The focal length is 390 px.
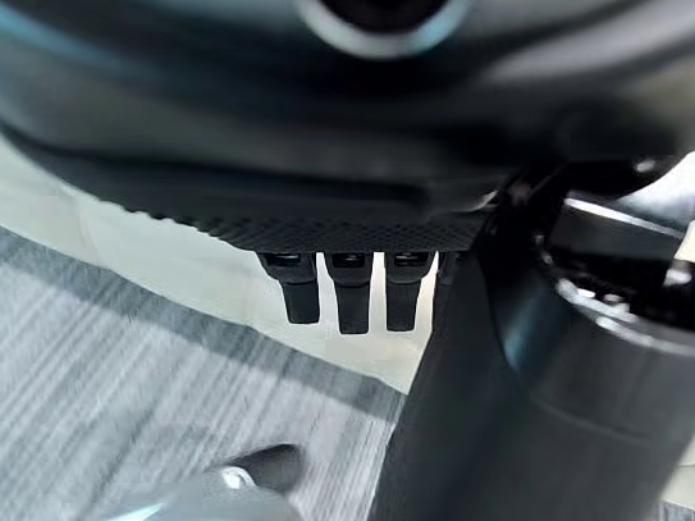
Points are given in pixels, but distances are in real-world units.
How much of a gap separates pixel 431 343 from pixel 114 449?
25.75 inches

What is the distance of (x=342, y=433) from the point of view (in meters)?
0.615

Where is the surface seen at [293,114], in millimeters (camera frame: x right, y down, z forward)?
(-6, -18, 51)

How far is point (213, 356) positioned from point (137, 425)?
138 millimetres

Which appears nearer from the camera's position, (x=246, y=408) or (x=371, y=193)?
(x=371, y=193)

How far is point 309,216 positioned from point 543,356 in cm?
4.8

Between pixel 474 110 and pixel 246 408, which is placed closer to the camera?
pixel 474 110

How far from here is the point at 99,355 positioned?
2.004 ft

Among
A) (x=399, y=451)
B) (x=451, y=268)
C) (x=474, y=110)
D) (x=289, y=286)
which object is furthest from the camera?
(x=289, y=286)

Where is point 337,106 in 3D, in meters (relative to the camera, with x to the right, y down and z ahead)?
(-0.001, -0.018, 0.049)

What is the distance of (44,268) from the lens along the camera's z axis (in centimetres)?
63.9

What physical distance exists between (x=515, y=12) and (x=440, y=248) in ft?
0.184

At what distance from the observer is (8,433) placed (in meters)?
0.563

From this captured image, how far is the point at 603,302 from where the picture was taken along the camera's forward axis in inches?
1.93

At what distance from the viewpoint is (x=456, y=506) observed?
6.4 centimetres

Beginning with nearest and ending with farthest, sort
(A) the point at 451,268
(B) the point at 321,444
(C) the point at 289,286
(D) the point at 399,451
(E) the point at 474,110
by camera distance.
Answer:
(E) the point at 474,110 < (D) the point at 399,451 < (A) the point at 451,268 < (C) the point at 289,286 < (B) the point at 321,444

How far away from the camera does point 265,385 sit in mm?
620

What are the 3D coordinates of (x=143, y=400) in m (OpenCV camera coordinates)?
(-0.303, 0.210, 0.598)

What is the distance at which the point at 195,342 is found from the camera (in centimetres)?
62.9

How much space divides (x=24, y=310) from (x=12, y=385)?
0.110 meters

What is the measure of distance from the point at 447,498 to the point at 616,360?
0.040 meters

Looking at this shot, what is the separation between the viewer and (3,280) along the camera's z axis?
2.071ft

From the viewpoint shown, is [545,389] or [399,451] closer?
[545,389]
